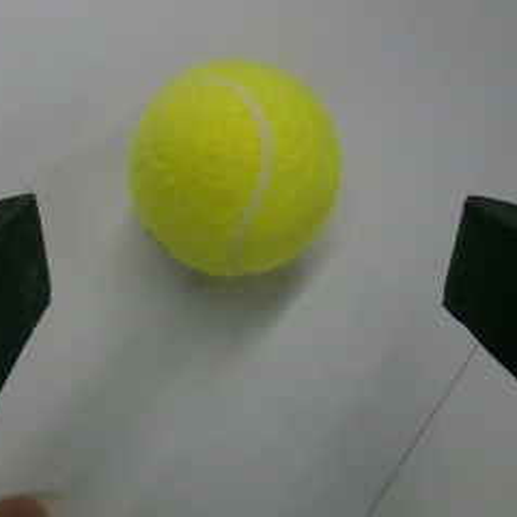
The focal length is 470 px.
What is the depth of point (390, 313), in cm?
17.1
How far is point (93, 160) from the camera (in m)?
0.18
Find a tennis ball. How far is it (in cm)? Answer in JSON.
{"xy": [235, 156], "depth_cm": 11.9}
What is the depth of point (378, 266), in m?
0.18
